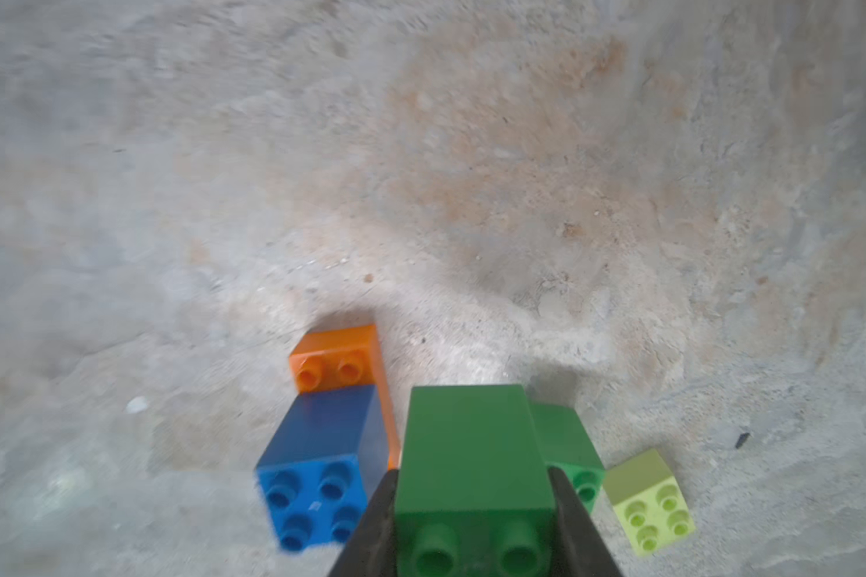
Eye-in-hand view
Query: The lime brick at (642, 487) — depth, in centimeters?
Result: The depth is 18.4 centimeters.
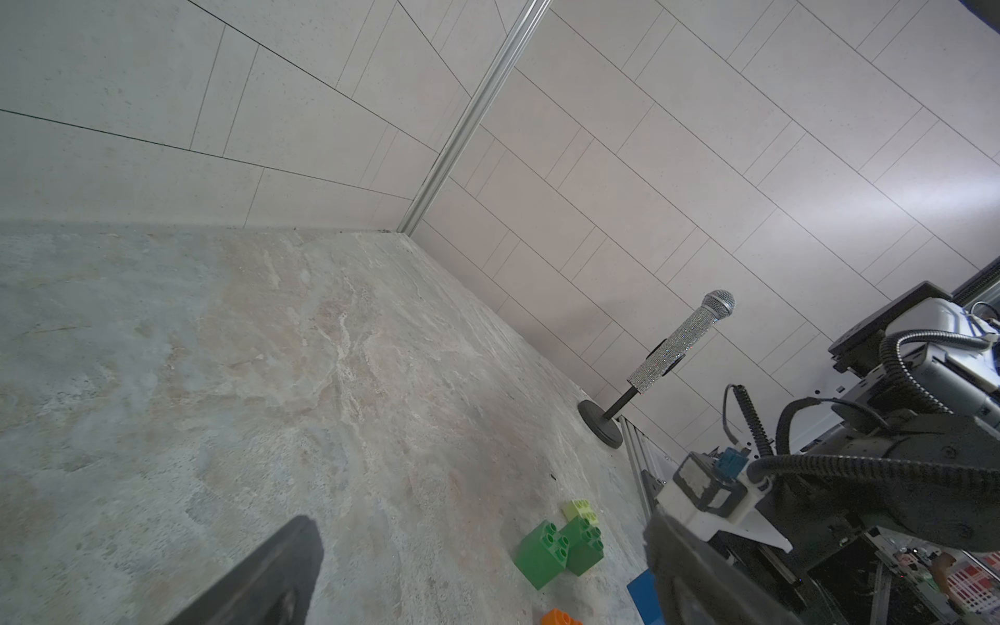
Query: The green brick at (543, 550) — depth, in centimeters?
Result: The depth is 31.7 centimeters.
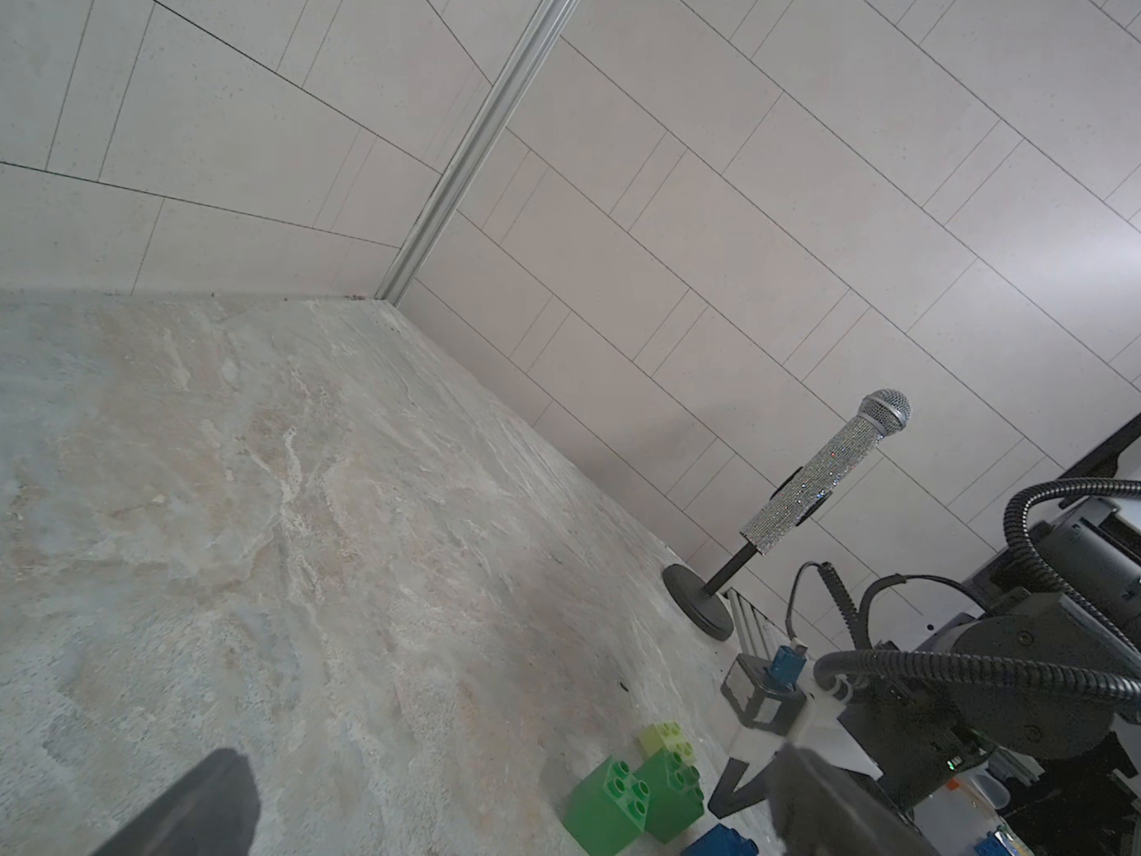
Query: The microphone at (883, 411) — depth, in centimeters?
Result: The depth is 59.7 centimeters.
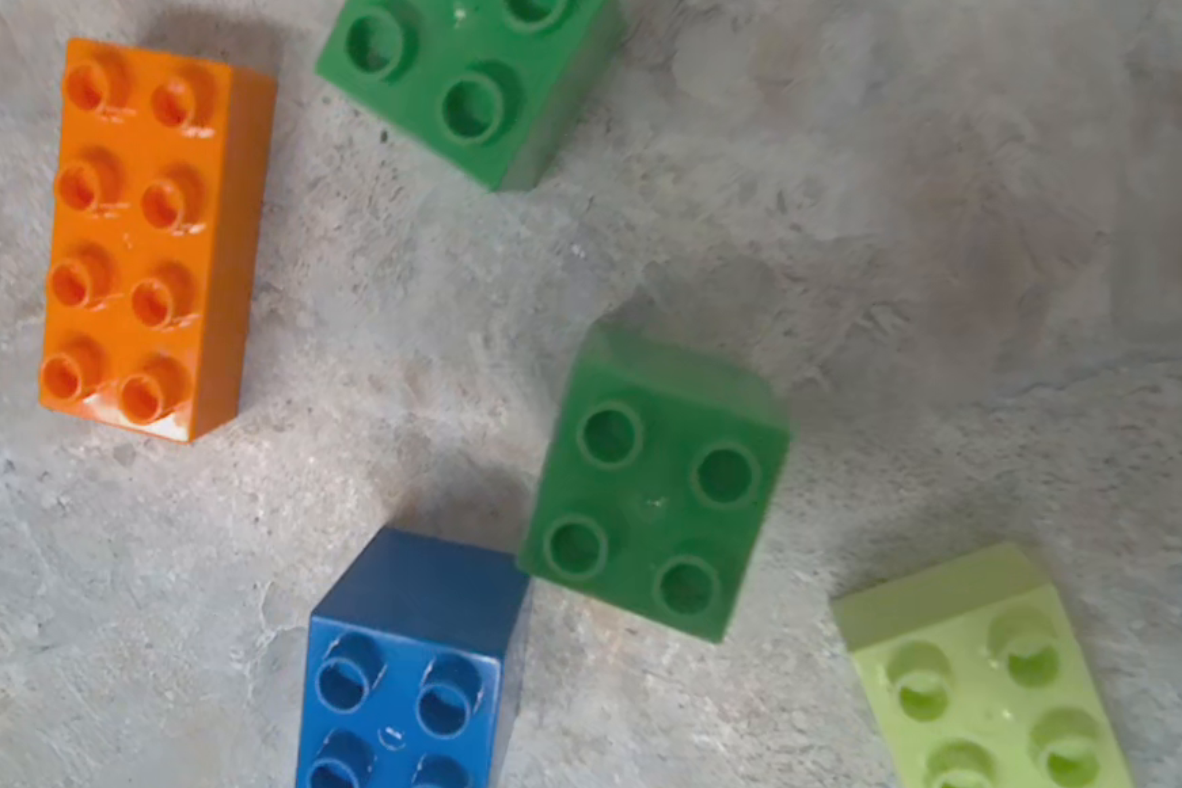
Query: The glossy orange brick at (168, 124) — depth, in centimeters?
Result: The depth is 15.4 centimeters.
